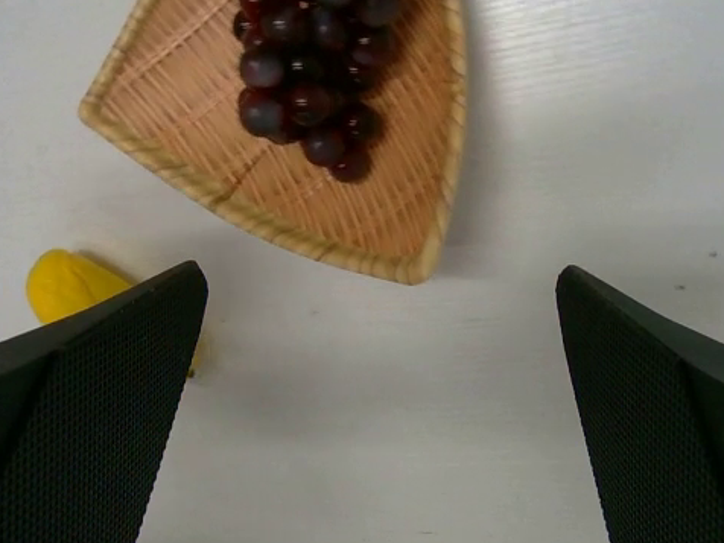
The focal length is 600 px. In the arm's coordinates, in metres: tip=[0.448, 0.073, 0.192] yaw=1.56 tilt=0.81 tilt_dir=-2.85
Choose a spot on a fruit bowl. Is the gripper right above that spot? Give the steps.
Fruit bowl: at (177, 110)
Going straight down, the gripper lands at: (494, 203)
Gap right in the image ≈ -0.177 m
Gap up in the image ≈ 0.050 m
Image right, in the arm's axes = (cos(yaw), sin(yaw)) = (cos(1.56), sin(1.56)) = (0.011, 1.000)
Image up, in the arm's axes = (-sin(yaw), cos(yaw)) = (-1.000, 0.011)
Move = gap right × image right + gap up × image up = -0.177 × (0.011, 1.000) + 0.050 × (-1.000, 0.011) = (-0.052, -0.176) m
Goal = tip + move = (0.448, 0.073) + (-0.052, -0.176) = (0.396, -0.103) m
Distance to move = √((-0.052)² + (-0.176)²) = 0.184 m
Lined up (within 0.02 m)? 0.184 ≥ 0.02, so no
